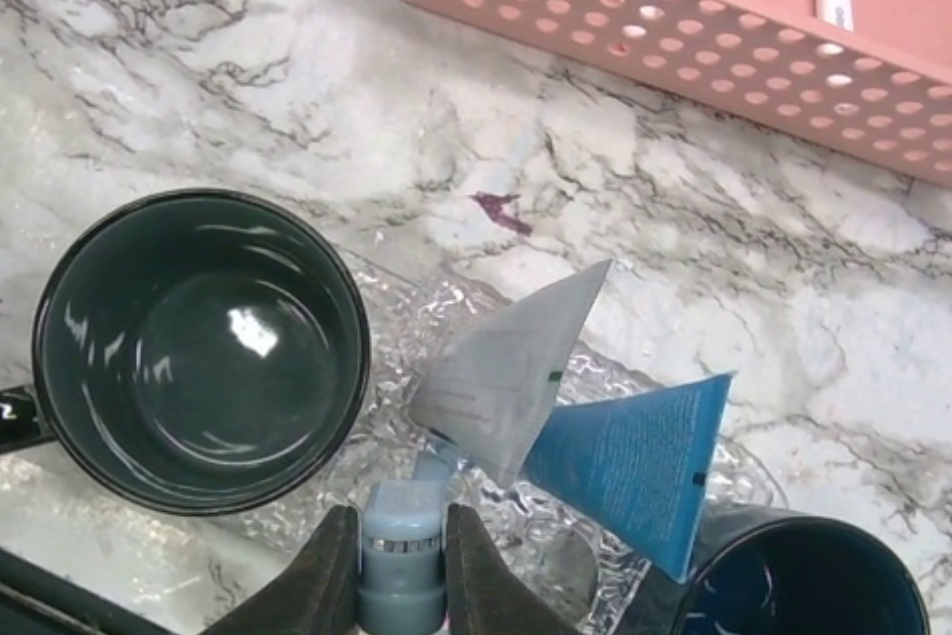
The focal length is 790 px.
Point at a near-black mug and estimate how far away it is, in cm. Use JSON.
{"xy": [201, 344], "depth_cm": 29.1}
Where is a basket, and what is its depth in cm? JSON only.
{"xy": [950, 87], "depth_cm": 26.7}
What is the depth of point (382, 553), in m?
0.129
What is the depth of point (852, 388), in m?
0.345
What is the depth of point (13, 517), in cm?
29.4
